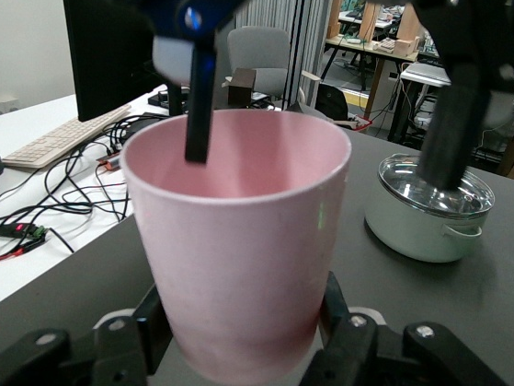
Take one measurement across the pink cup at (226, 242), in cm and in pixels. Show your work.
True size ≈ 5.8 cm
Endpoints: (138, 227), (330, 260)
Apparent size = √((330 - 138)² + (260 - 227)²) = 195 px
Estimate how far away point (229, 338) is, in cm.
10.9
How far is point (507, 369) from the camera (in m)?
0.562
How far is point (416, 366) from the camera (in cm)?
10.1
